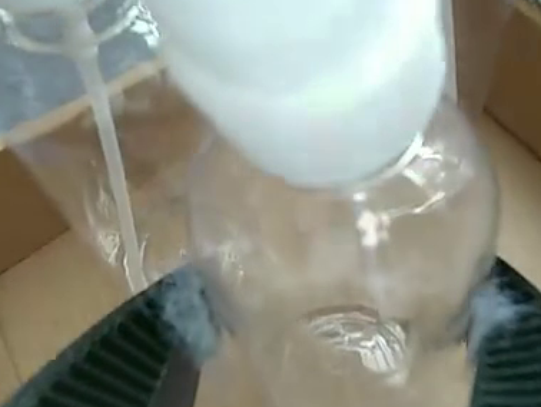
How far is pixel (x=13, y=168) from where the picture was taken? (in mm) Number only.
157
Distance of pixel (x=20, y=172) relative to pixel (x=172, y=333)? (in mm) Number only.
73
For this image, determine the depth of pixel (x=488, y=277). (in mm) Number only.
111
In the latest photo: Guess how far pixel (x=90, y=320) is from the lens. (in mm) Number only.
170
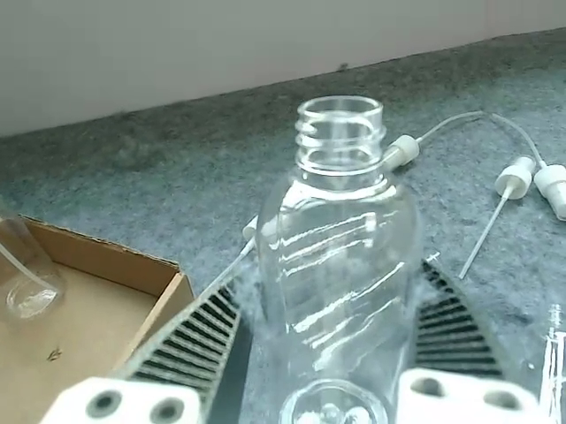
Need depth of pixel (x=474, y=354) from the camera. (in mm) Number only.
87
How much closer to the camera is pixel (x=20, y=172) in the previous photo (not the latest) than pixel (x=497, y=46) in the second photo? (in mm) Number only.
346
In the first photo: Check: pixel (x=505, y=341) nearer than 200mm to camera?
Yep.
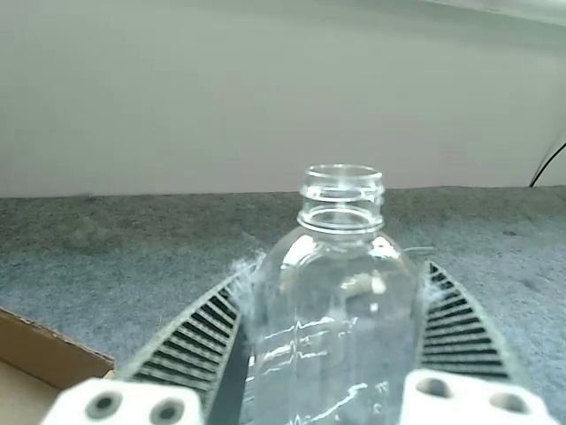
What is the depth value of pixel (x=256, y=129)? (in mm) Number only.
456
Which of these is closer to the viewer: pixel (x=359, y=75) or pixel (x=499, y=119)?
pixel (x=359, y=75)
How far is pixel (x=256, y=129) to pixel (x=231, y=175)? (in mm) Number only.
64
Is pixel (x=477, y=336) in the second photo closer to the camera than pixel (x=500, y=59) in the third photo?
Yep.
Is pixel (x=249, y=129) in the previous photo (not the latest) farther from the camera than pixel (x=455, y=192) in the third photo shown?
Nope.
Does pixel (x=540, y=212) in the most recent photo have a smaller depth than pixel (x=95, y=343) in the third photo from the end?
Nope.
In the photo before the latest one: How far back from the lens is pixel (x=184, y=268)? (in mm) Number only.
285
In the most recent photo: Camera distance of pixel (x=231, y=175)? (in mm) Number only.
477
